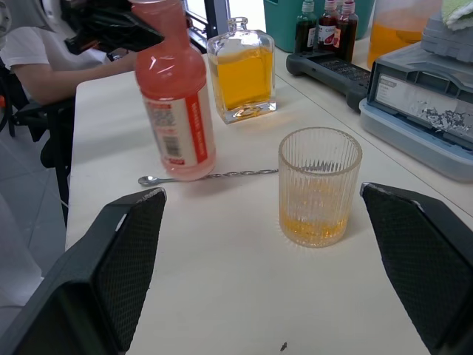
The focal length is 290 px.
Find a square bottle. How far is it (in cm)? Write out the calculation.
Location: (242, 70)
Opposite edges: (235, 17), (251, 117)
Size in the image = sqrt((251 - 235)**2 + (117 - 17)**2) = 101 px
True size ~ 14.4 cm
Distance from the camera = focal length * true size / size in the image = 290 * 14.4 / 101 = 41.3 cm
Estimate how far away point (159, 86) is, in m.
0.241
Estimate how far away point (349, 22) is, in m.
0.522
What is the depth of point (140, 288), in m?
0.078
